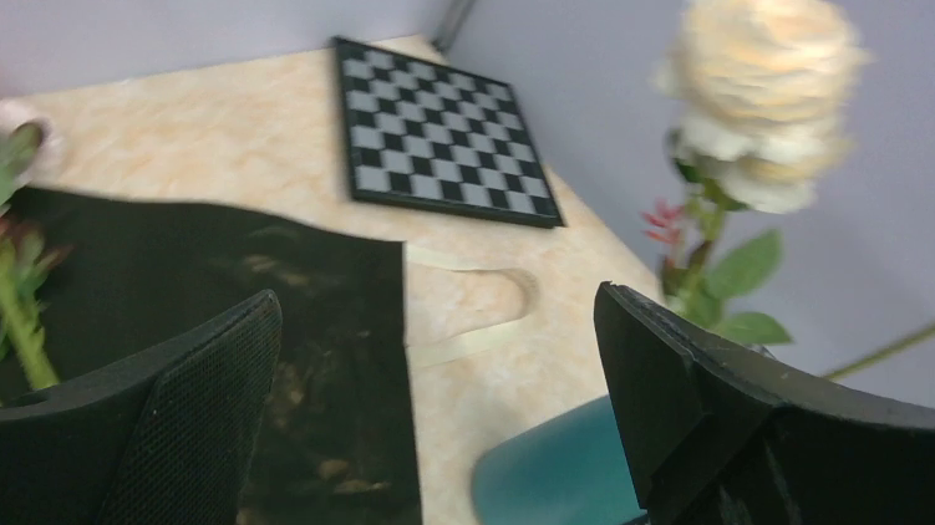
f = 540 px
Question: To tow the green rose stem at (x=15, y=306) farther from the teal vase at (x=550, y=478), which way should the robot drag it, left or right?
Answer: left

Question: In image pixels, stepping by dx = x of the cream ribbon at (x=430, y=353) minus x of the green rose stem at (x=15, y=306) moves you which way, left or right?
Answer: right

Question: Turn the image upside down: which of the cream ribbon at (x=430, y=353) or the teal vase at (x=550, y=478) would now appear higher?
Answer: the teal vase

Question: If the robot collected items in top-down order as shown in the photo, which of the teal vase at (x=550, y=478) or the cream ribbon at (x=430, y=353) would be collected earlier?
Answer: the cream ribbon

